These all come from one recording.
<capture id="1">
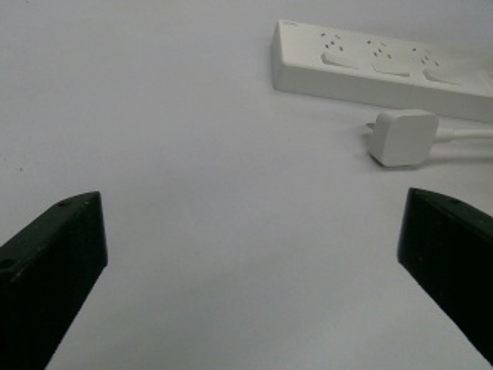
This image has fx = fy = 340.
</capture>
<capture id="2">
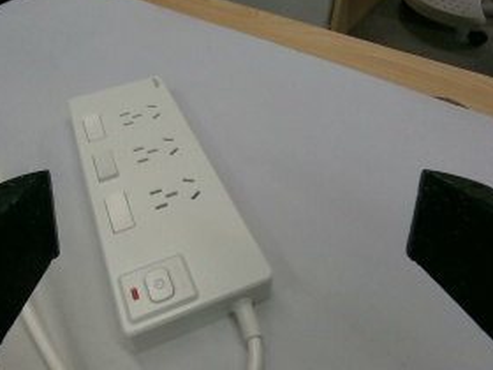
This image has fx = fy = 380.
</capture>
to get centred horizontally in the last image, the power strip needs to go right.
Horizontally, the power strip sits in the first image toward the right.
